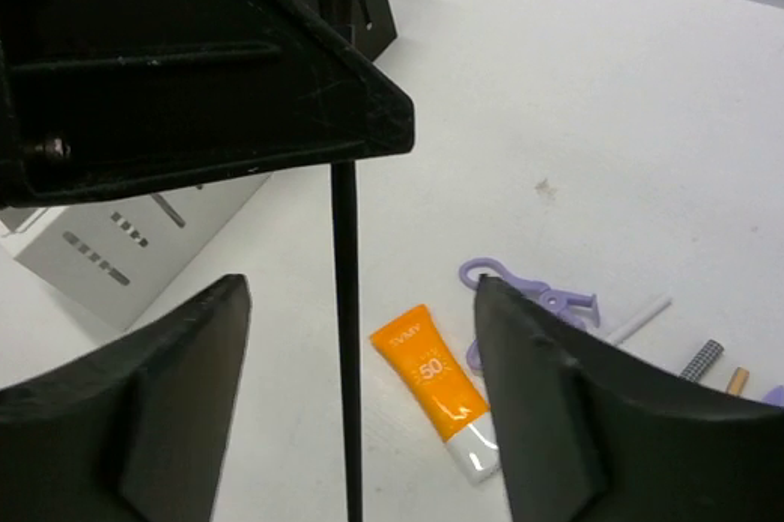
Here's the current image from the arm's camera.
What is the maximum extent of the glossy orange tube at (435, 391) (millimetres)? 115 mm
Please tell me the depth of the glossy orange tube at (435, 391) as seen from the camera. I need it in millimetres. 370 mm
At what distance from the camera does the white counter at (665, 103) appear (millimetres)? 467 mm
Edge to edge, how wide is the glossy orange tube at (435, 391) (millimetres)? 37 mm
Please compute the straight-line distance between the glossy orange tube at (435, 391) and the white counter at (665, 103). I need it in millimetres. 295 mm
